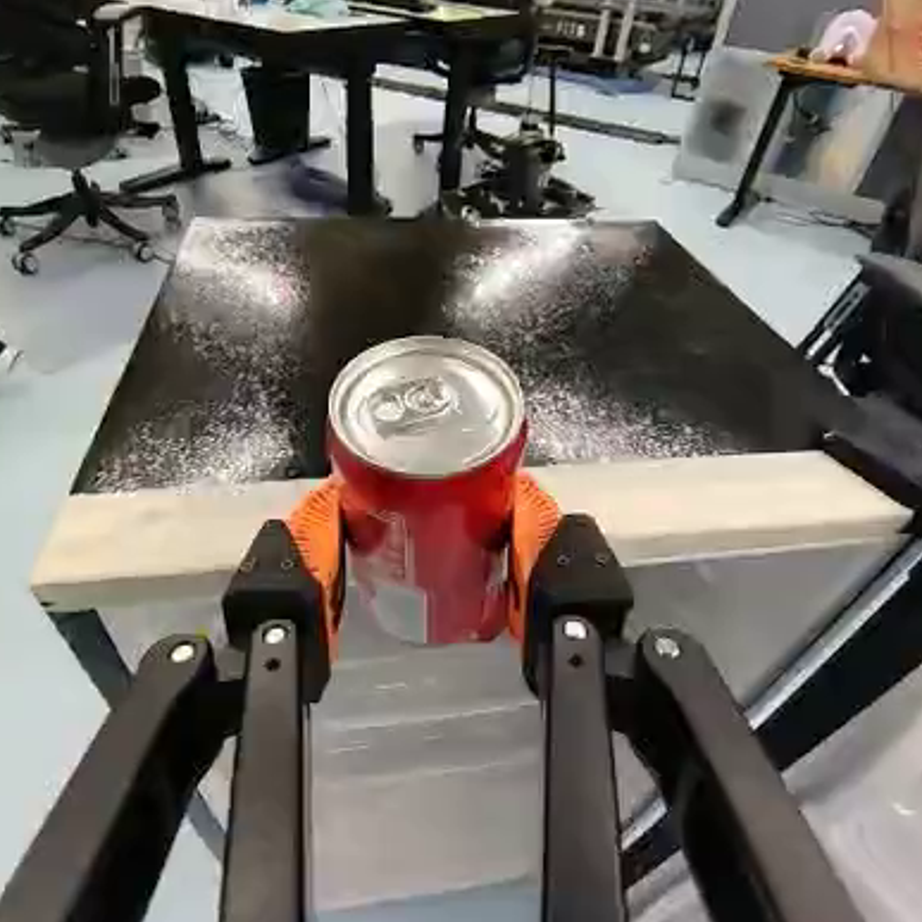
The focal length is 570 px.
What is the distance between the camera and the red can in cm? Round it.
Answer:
The depth is 16 cm.
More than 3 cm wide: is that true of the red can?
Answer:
Yes.
